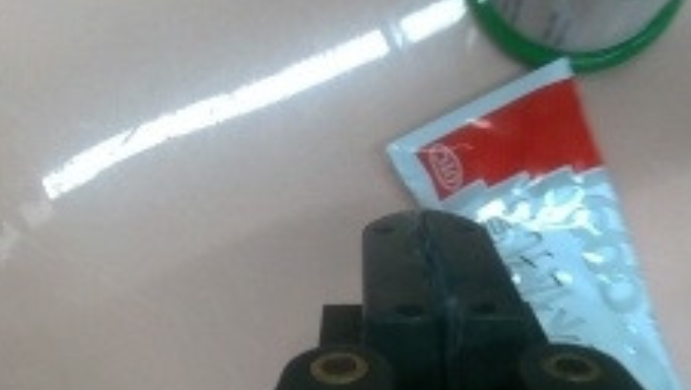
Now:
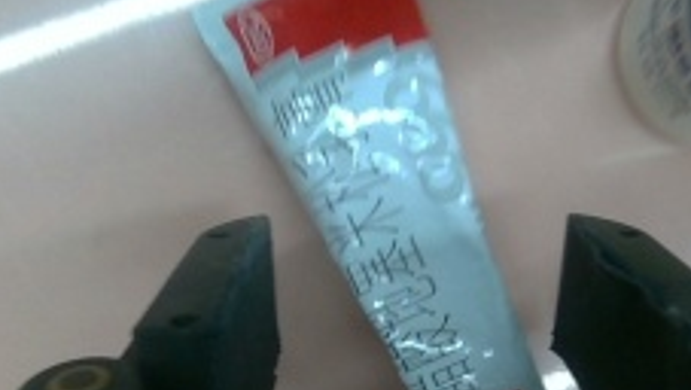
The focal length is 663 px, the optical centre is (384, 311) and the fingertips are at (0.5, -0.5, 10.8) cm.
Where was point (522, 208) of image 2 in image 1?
[687, 305]
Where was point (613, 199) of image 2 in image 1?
out of view
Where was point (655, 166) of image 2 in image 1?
out of view
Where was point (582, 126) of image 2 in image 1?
out of view
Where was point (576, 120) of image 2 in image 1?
out of view
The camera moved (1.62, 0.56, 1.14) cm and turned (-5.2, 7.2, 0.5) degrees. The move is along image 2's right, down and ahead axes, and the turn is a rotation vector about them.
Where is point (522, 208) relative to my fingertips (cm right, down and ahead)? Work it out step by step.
Match in image 1: (687, 305)
Lens distortion: small
With the camera's turn undone = (687, 305) rotated by (5.2, -7.2, -0.5) degrees = (592, 244)
Shift in x = 592 - 522 = 70 px
Pixels from centre = 592 - 384 = 208 px
Depth = (focal length · move right - pixels from centre · move ahead) / shift = (663 · 1.62 - 208 · 1.14) / 70 = (1074.06 - 237.12) / 70 = 836.94 / 70 = 12.0 cm
Right of the camera = (x - centre x) · depth / focal length = (522 - 384) · 12.0 / 663 = 2.5 cm
Down from the camera = (y - centre y) · depth / focal length = (208 - 311) · 12.0 / 663 = -1.9 cm
From the fingertips = (right, down, depth) - fingertips = (2.5, -1.9, 12.0) - (0.5, -0.5, 10.8) = (2.0, -1.4, 1.2) cm
If I closed now, would that point be between the fingertips? maybe
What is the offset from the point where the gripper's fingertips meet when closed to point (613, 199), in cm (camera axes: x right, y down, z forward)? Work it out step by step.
Match in image 1: out of view, so can't triangulate
Estimated depth ≈ 11.6 cm
Right of the camera = (x - centre x) · depth / focal length = (613 - 384) · 11.6 / 663 = 4.0 cm
Down from the camera = (y - centre y) · depth / focal length = (199 - 311) · 11.6 / 663 = -2.0 cm
From the fingertips = (right, down, depth) - fingertips = (4.0, -2.0, 11.6) - (0.5, -0.5, 10.8) = (3.5, -1.5, 0.8) cm
If I closed now, would that point be between the fingertips? maybe
